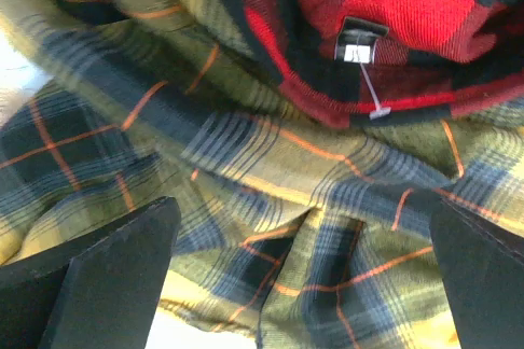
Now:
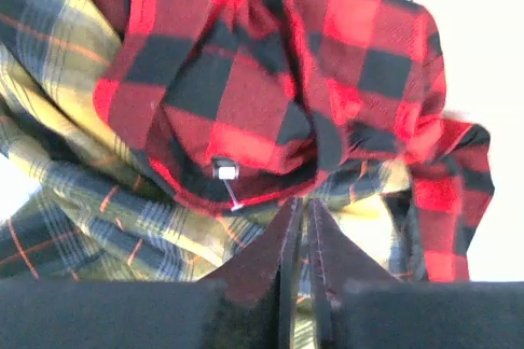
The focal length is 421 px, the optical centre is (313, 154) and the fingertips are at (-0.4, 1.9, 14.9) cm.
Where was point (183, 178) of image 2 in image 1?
[291, 54]
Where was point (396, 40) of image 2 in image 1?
out of view
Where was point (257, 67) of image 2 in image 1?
out of view
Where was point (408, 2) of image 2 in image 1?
out of view
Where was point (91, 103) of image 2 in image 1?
out of view
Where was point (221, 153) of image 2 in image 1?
[369, 11]
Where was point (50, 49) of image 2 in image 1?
out of view
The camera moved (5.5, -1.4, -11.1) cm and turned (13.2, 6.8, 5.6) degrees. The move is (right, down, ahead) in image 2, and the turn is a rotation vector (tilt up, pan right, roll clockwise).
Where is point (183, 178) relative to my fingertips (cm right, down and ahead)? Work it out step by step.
Match in image 1: (291, 54)
Lens distortion: small
Corrected for the turn = (291, 54) rotated by (-13.2, -6.8, -5.6) degrees = (237, 157)
Disparity in x = 237 − 183 = 54 px
Pixels from centre = 237 − 313 = -76 px
Depth = (focal length × move right − pixels from centre × move ahead) / disparity = (421 × 5.5 − (-76) × (-11.1)) / 54 = (2315.5 − 843.6) / 54 = 1471.9 / 54 = 27.3 cm
Right of the camera = (x − centre x) × depth / focal length = (183 − 313) × 27.3 / 421 = -8.4 cm
Down from the camera = (y − centre y) × depth / focal length = (178 − 154) × 27.3 / 421 = 1.6 cm
From the fingertips = (right, down, depth) − fingertips = (-8.4, 1.6, 27.3) − (-0.4, 1.9, 14.9) = (-8.0, -0.3, 12.4) cm
Is that point where the fingertips would close? no
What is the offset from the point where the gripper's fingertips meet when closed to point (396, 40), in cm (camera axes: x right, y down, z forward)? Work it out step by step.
Match in image 1: out of view, so can't triangulate
Depth ≈ 32.9 cm
Right of the camera = (x − centre x) × depth / focal length = (396 − 313) × 32.9 / 421 = 6.5 cm
Down from the camera = (y − centre y) × depth / focal length = (40 − 154) × 32.9 / 421 = -8.9 cm
From the fingertips = (right, down, depth) − fingertips = (6.5, -8.9, 32.9) − (-0.4, 1.9, 14.9) = (6.9, -10.8, 18.0) cm
Is that point where the fingertips would close? no
